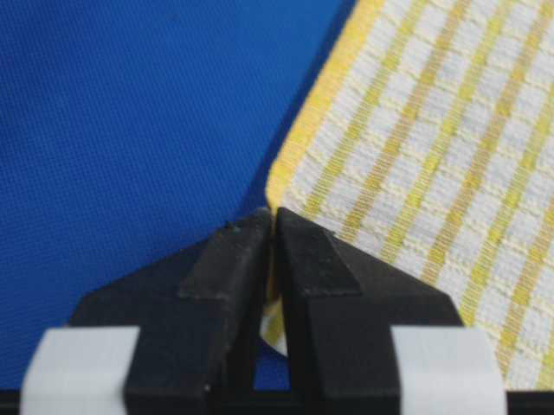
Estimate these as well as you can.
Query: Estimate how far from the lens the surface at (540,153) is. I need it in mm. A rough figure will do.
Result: approx. 168mm
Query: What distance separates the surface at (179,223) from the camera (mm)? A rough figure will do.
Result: approx. 166mm
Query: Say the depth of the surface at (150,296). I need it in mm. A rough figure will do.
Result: approx. 89mm
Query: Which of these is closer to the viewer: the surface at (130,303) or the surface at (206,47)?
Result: the surface at (130,303)
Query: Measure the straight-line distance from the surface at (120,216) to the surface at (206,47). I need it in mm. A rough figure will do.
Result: approx. 61mm
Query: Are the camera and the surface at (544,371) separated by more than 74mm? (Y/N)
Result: Y
